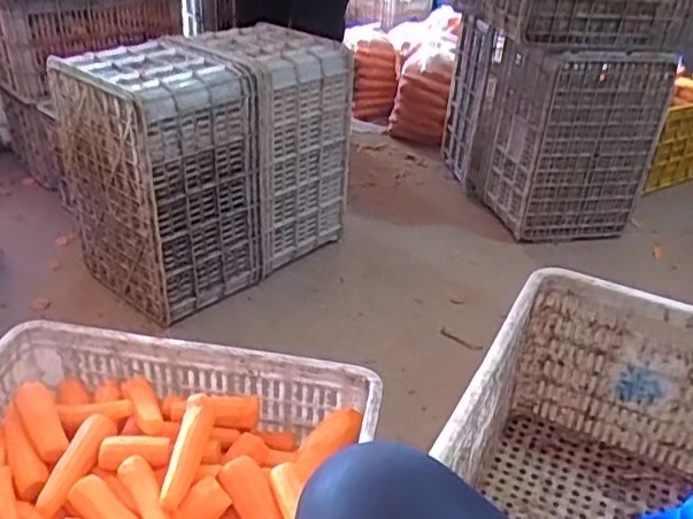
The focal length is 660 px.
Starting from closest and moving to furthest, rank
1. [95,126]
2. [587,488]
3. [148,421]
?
[148,421] < [587,488] < [95,126]

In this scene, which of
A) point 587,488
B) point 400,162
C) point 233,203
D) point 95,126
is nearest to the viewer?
point 587,488

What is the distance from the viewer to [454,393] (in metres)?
1.327

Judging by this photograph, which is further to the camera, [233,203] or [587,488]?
[233,203]

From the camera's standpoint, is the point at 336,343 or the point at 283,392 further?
the point at 336,343

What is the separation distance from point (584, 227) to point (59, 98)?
1.484m

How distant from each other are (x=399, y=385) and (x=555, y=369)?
313 millimetres

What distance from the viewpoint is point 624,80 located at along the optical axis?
1.950 meters

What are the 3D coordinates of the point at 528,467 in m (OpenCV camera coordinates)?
(0.316, 0.363, 1.155)

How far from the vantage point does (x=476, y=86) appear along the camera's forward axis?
2575 mm

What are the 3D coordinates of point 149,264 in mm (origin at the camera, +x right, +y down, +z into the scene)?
(-421, 11, 1422)

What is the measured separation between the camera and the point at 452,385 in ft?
4.414

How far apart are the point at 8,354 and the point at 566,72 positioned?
1.728m

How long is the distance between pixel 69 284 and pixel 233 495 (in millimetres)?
1041

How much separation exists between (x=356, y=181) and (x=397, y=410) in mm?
1265

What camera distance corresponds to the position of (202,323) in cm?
149.2

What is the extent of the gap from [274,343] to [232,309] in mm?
153

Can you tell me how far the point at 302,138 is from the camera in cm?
165.9

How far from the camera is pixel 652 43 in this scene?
1.855 meters

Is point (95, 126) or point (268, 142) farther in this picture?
point (268, 142)

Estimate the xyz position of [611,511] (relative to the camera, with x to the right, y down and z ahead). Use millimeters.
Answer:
(428, 407, 1070)

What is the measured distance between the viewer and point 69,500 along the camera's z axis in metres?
0.773

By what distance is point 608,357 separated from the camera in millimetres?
1112
